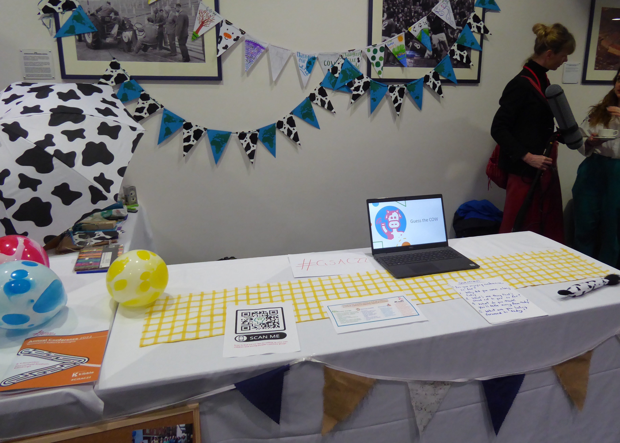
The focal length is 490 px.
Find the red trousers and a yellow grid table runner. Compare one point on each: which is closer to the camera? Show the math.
Red trousers: pixel (539, 207), depth: about 278.6 cm
Yellow grid table runner: pixel (319, 290), depth: about 161.6 cm
Compare the depths: 161.6 < 278.6
Closer to the camera: yellow grid table runner
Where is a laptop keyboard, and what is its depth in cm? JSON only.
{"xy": [421, 257], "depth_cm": 180.7}
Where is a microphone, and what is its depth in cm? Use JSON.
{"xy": [564, 116], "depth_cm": 235.8}
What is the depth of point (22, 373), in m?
1.215
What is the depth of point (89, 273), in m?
1.718
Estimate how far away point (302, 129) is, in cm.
285.8
